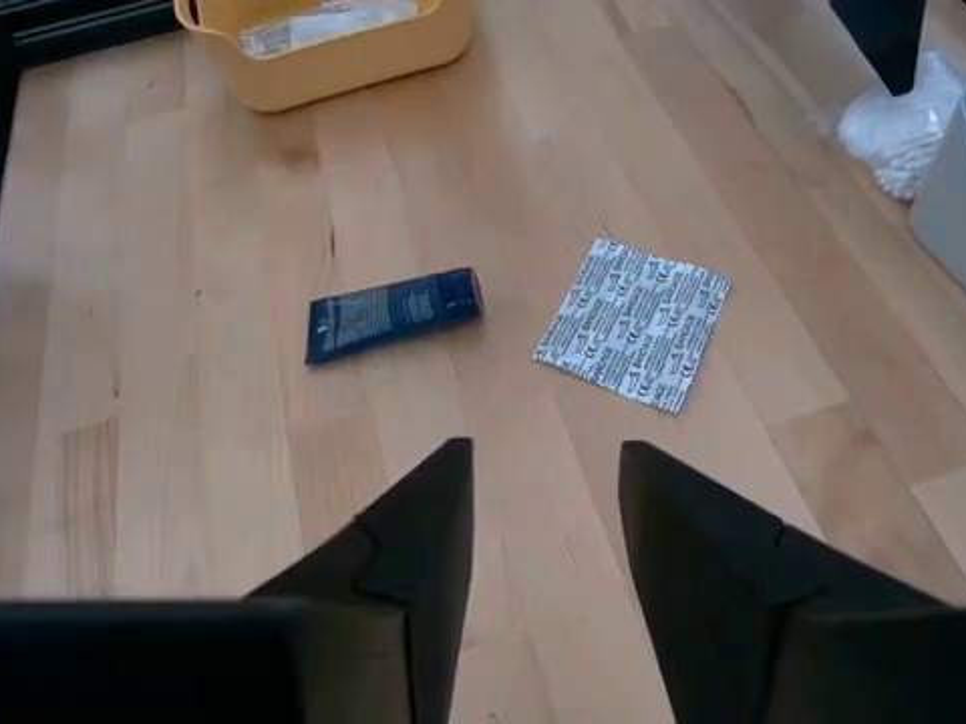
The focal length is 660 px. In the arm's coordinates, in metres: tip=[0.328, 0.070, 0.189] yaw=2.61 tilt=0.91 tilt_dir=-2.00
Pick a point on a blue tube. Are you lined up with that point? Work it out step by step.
Blue tube: pixel (393, 314)
Going straight down, the gripper lands at: (578, 644)
Error right in the image ≈ -0.091 m
Error up in the image ≈ 0.166 m
Image right, in the arm's axes = (cos(yaw), sin(yaw)) = (cos(2.61), sin(2.61)) = (-0.862, 0.507)
Image up, in the arm's axes = (-sin(yaw), cos(yaw)) = (-0.507, -0.862)
Move = error right × image right + error up × image up = -0.091 × (-0.862, 0.507) + 0.166 × (-0.507, -0.862) = (-0.006, -0.189) m
Target = tip + move = (0.328, 0.070) + (-0.006, -0.189) = (0.322, -0.119) m
Length of the move = √((-0.006)² + (-0.189)²) = 0.189 m
Lined up (within 0.02 m)? 0.189 ≥ 0.02, so no
